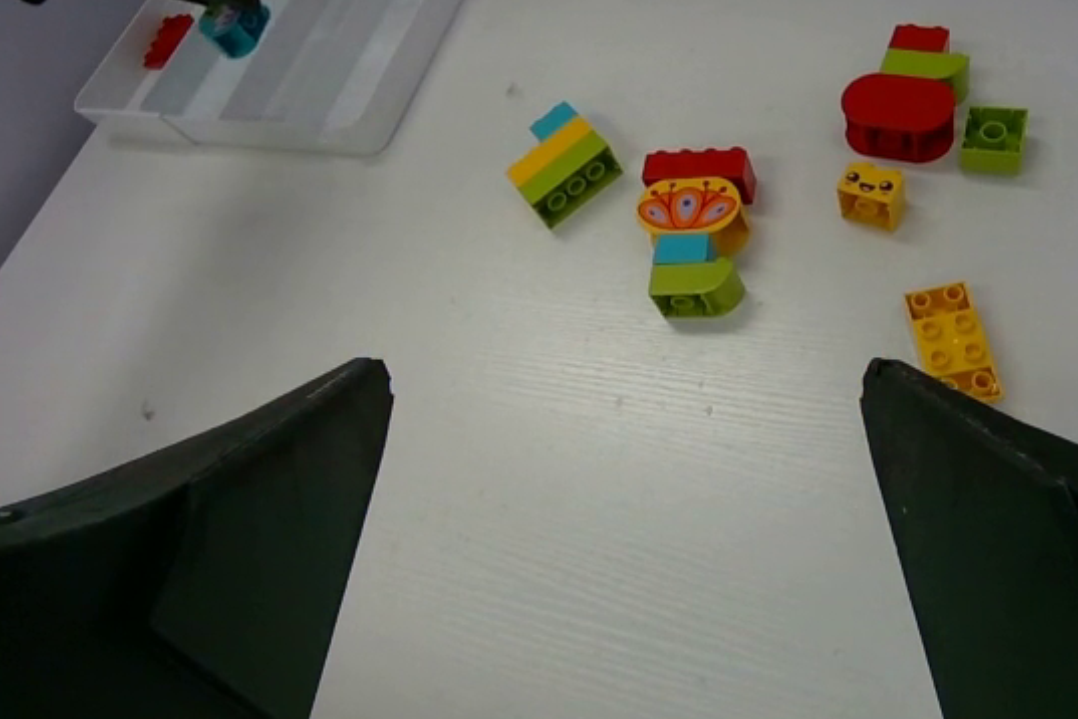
[request] If the blue brick seen at column 675, row 248 were turned to face the small yellow face cube seen at column 872, row 191, would it be facing to the left or right in the photo?
[reply] right
[request] If you stuck a marker halfway between the blue brick seen at column 675, row 248 and the small yellow face cube seen at column 872, row 191, which side of the marker would the small yellow face cube seen at column 872, row 191 be on, left or right?
[reply] right
